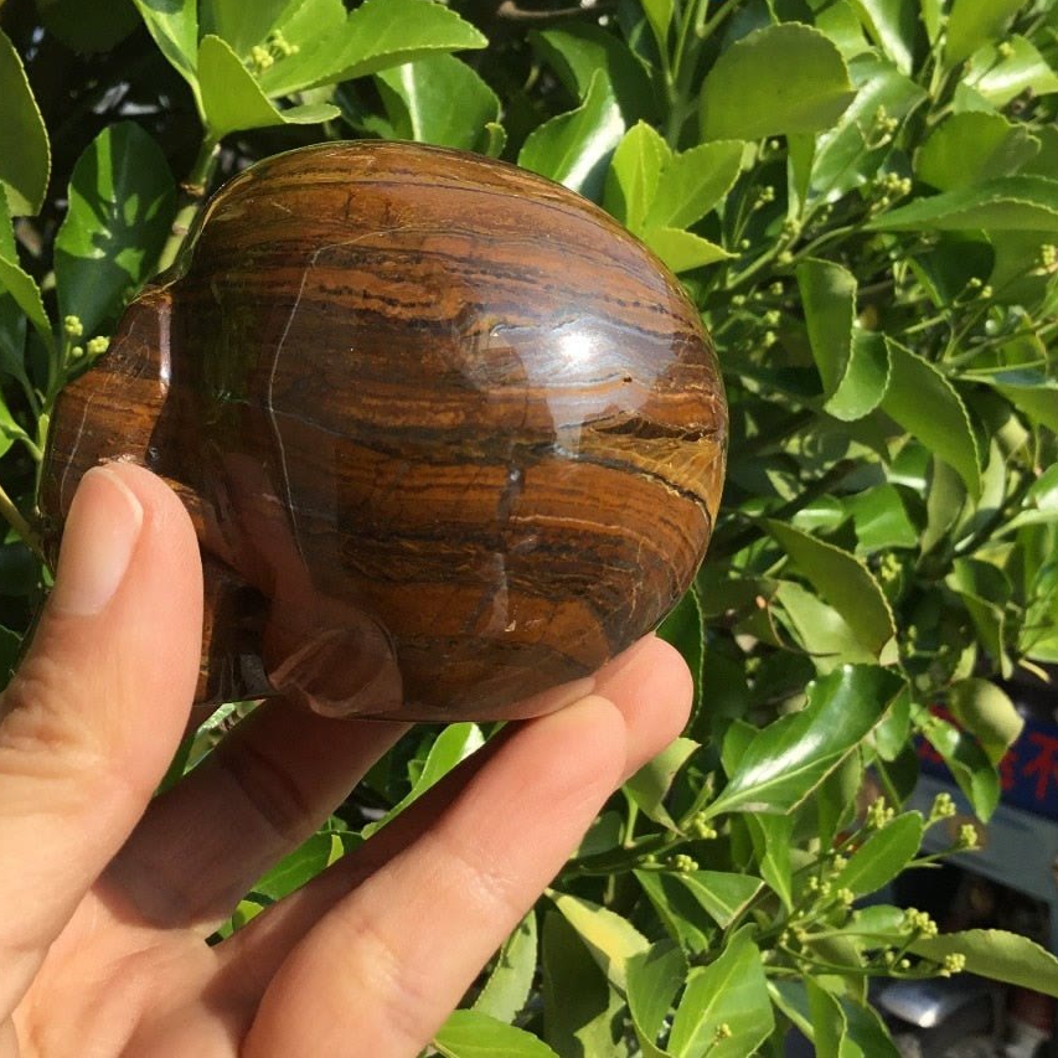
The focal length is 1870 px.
Side to side, the width of the brown banded stone near (412,434) is about three inches.
Seen from the camera, the brown banded stone near (412,434) lies at a depth of nine inches.
